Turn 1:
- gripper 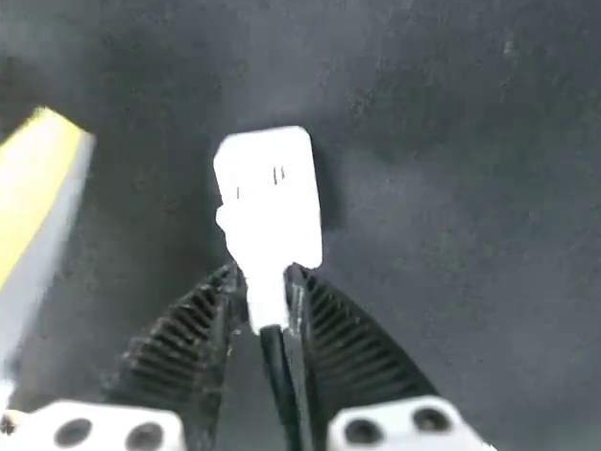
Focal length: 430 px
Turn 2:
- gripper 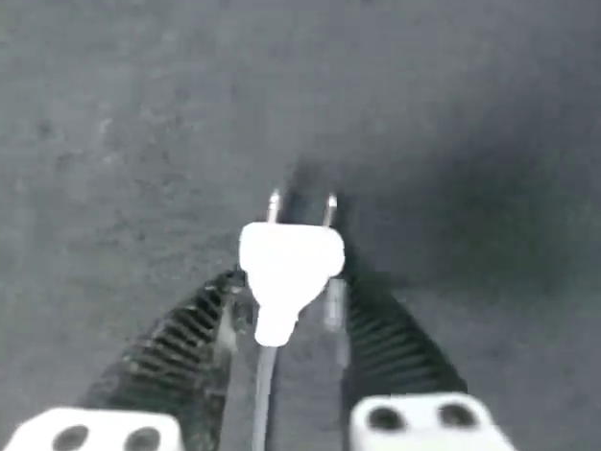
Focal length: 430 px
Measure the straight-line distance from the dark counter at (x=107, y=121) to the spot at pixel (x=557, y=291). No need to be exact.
12 cm.
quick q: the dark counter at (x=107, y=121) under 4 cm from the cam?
No.
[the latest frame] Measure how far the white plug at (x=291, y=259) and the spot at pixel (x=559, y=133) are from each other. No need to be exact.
6 cm.
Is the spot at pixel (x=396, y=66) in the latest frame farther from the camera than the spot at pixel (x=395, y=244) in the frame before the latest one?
No.
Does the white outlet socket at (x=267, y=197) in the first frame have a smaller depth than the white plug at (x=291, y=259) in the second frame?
No.
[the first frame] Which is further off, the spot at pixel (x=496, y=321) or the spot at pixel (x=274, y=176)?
The spot at pixel (x=496, y=321).
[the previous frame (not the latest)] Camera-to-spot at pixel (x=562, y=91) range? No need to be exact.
14 cm.
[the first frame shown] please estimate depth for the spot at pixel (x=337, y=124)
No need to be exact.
15 cm.
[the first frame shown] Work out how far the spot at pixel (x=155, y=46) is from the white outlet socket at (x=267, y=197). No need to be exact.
6 cm.
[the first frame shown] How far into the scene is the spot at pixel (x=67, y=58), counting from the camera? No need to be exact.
13 cm.
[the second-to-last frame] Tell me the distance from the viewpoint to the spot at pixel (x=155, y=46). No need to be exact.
13 cm.
